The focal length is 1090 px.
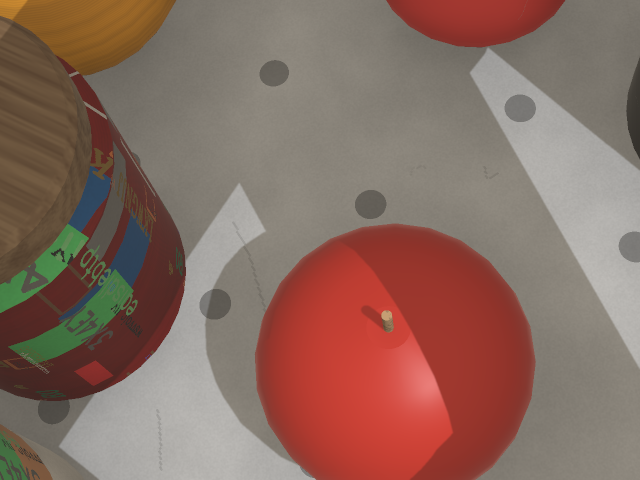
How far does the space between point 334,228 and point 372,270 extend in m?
0.08

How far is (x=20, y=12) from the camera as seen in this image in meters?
0.32

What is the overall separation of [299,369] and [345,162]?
10.5cm

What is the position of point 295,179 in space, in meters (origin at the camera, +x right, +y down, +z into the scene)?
(-0.008, -0.020, 0.354)

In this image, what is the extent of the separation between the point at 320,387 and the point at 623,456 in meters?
0.10

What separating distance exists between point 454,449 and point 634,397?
3.19 inches

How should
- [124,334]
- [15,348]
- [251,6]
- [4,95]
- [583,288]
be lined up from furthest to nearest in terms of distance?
[251,6] > [583,288] > [124,334] > [15,348] > [4,95]

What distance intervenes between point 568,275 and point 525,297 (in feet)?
0.05

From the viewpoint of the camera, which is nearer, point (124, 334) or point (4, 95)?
point (4, 95)

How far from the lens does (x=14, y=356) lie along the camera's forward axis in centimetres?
28.2

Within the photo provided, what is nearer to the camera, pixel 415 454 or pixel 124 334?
pixel 415 454

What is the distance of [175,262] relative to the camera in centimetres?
32.7

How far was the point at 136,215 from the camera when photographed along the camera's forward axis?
0.933ft

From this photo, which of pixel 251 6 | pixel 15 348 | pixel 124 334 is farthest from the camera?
pixel 251 6

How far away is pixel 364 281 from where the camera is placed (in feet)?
0.88

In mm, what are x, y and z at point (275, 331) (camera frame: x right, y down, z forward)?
(-11, 23, 277)

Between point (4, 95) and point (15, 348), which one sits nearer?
point (4, 95)

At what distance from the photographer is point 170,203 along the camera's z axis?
35.6 cm

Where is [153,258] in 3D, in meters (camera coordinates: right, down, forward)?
(-0.046, 0.005, 0.303)

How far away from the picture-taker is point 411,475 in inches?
10.51

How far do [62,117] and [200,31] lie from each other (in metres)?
0.14

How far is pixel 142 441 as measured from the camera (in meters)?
0.33

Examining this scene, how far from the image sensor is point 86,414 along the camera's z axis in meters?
0.33
